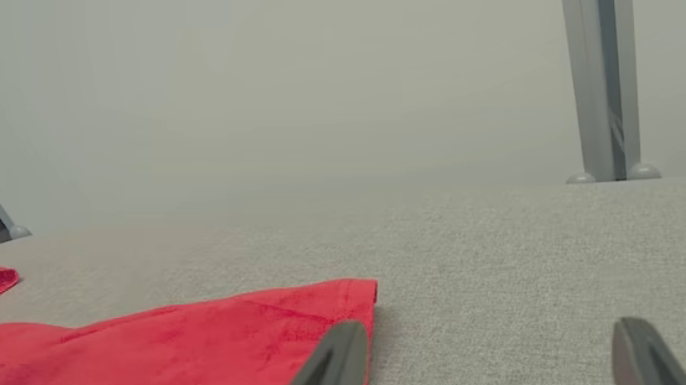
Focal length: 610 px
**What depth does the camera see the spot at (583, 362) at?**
24cm

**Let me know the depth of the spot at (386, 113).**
76cm

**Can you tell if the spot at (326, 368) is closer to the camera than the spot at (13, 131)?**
Yes

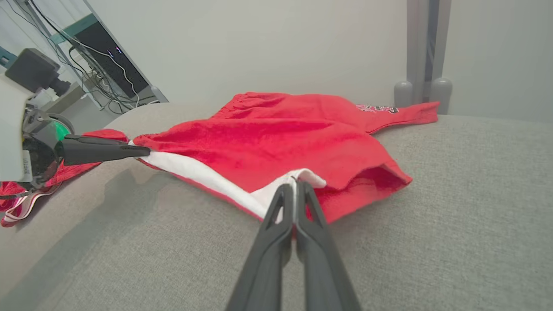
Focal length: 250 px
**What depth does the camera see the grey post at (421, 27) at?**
42cm

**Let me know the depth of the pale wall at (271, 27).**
56cm

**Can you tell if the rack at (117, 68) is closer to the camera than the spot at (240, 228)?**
No

